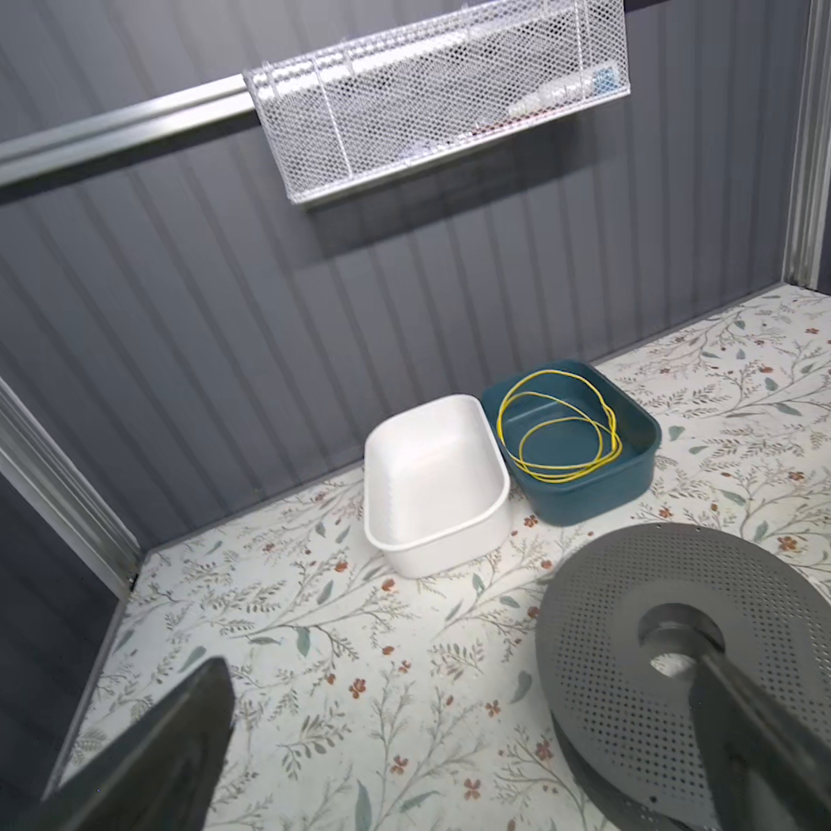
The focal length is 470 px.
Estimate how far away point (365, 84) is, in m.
0.440
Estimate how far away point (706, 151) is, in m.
0.707
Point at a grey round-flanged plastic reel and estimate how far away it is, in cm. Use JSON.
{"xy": [662, 586], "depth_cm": 35.4}
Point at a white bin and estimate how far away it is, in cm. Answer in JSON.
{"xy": [435, 471], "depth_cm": 64.0}
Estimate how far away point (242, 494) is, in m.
0.726
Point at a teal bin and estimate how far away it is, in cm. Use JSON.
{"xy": [579, 500], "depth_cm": 48.2}
